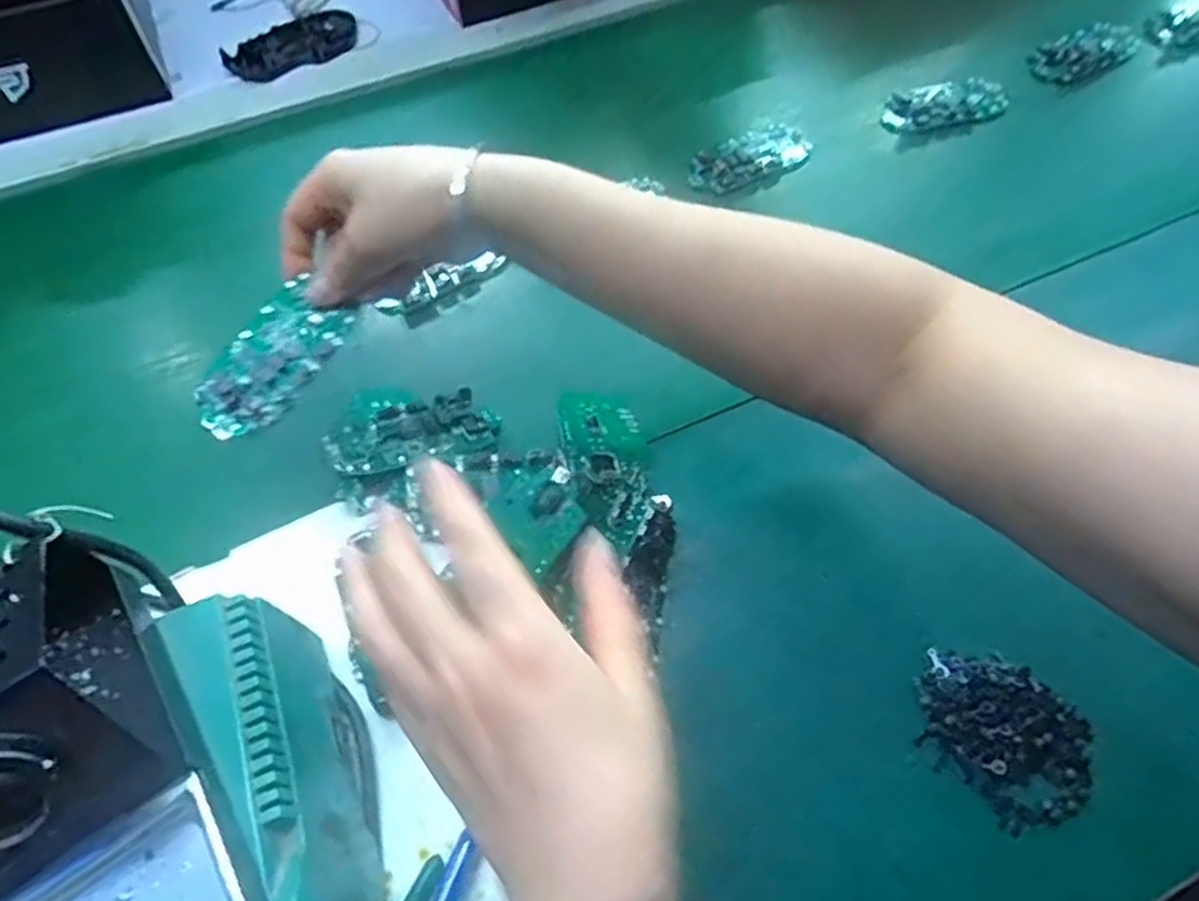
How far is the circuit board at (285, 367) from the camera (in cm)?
37.8
